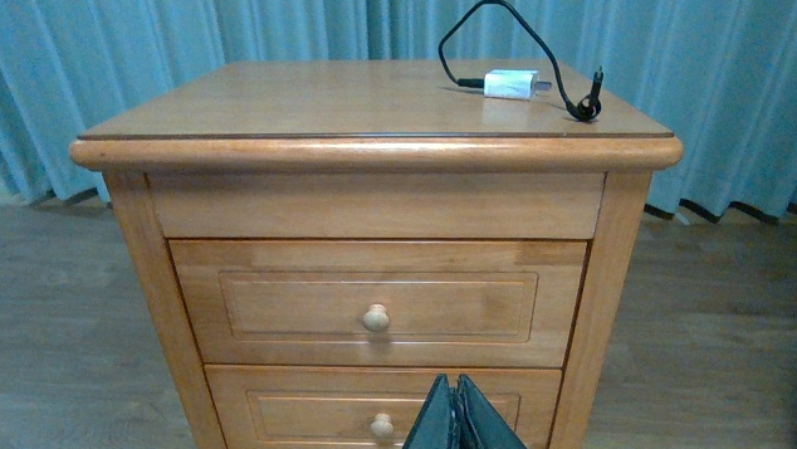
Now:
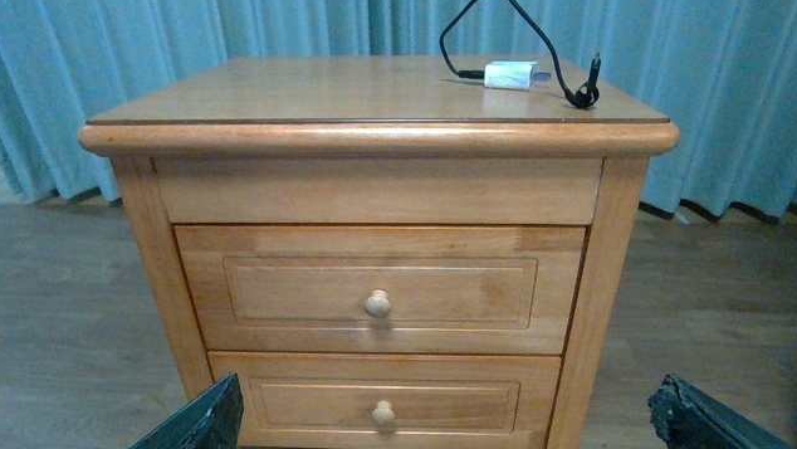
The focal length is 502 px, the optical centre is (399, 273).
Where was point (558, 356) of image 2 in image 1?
[559, 369]
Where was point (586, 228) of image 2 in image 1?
[588, 242]
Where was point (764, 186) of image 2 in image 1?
[764, 186]
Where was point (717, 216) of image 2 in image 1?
[716, 217]
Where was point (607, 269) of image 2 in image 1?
[609, 283]
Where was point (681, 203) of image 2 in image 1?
[681, 203]
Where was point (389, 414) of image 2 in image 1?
[387, 426]
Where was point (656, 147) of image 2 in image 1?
[660, 162]
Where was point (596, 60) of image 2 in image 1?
[598, 74]
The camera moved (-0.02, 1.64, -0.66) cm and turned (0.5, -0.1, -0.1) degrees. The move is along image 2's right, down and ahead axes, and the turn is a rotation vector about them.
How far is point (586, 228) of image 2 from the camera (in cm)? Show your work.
Same point in image 1: (588, 242)
Lens distortion: small
Without the rotation = (588, 242) rotated by (-0.5, 0.1, 0.1) degrees = (589, 247)
Shift in y = 247 - 228 = 19 px
Pixels from centre = 247 - 273 = -26 px
Depth = (focal length × move down - pixels from centre × move ahead) / shift = (502 × 1.64 - (-26) × (-0.66)) / 19 = (823.28 - 17.16) / 19 = 806.12 / 19 = 42.4 cm
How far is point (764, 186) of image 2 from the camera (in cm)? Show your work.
Same point in image 1: (764, 186)
Lens distortion: small
Without the rotation = (764, 186) rotated by (-0.5, 0.1, 0.1) degrees = (765, 191)
Shift in y = 191 - 186 = 5 px, too small to triangulate
Estimated depth ≈ 128.8 cm
